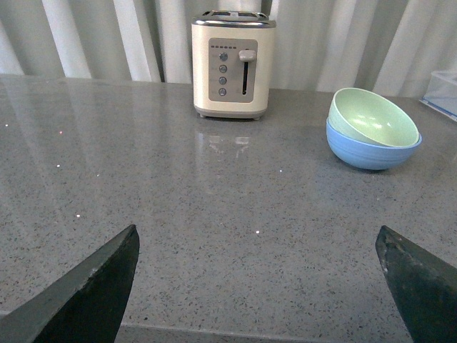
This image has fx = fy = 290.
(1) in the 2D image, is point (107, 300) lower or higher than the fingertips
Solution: lower
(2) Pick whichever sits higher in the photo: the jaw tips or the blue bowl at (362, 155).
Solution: the blue bowl at (362, 155)
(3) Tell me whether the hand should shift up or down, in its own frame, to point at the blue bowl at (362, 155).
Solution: down
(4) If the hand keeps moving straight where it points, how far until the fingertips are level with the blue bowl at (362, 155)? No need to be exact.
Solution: 28 cm
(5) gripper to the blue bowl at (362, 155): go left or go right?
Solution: right
